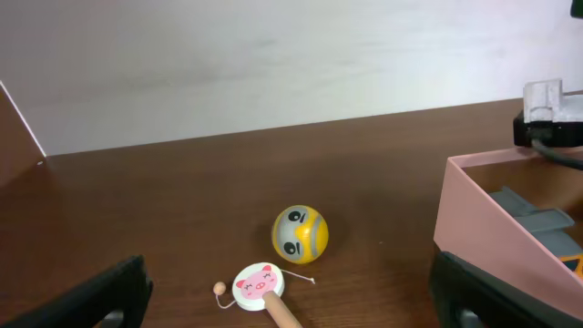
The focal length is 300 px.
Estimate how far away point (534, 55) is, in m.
0.575
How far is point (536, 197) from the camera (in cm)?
28.1
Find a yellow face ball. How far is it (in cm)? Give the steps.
Pixel: (301, 227)
Opposite edges: (279, 255), (320, 214)
Size in the image = √((320 - 279)² + (255 - 214)²) = 58 px
True size ≈ 5.6 cm
Depth = focal length × true size / size in the image = 300 × 5.6 / 58 = 29.0 cm
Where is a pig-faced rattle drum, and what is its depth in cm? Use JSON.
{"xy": [258, 283], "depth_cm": 28.3}
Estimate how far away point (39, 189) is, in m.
0.535
